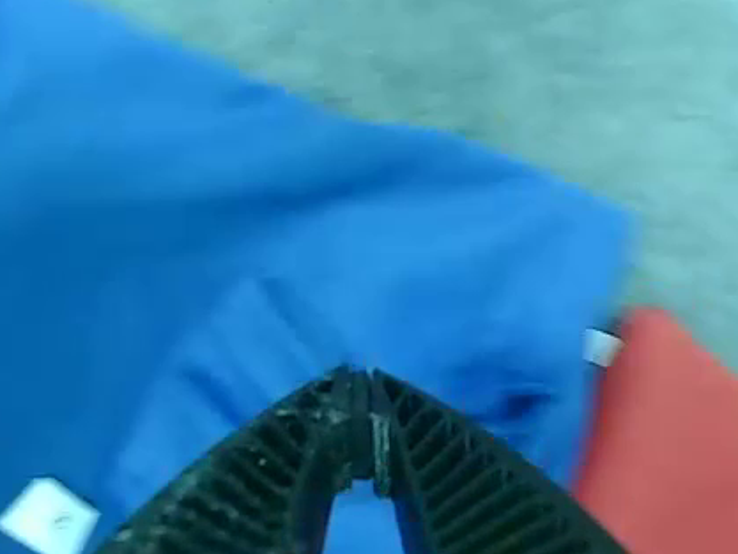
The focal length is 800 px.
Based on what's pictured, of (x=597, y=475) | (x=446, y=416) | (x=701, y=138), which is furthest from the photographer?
(x=701, y=138)

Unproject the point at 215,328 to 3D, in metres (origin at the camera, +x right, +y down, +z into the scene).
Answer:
(-0.040, 0.013, 0.213)

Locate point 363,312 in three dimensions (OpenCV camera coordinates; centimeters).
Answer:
(-0.1, 0.9, 21.5)

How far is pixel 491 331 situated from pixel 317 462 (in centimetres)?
11.5

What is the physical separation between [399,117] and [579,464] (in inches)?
4.36

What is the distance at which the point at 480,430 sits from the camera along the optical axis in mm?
115

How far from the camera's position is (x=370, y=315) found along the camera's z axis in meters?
0.215

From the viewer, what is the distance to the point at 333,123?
0.221 meters

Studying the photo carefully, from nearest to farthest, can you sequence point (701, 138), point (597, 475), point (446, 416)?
point (446, 416) → point (597, 475) → point (701, 138)

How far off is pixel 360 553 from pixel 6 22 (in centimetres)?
16.6

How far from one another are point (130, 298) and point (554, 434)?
117 mm

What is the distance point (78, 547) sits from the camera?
211mm

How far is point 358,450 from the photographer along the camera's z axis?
125mm

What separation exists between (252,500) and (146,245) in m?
0.126

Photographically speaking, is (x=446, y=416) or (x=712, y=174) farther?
(x=712, y=174)

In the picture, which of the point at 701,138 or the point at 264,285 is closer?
the point at 264,285

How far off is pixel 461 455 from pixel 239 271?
0.380ft

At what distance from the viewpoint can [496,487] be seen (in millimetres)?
105

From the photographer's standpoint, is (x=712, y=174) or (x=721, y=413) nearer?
(x=721, y=413)

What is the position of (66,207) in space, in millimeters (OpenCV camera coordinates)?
(-77, -18, 213)

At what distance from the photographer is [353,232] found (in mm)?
220

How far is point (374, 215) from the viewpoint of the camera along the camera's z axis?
0.731 feet

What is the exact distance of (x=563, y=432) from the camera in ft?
0.703
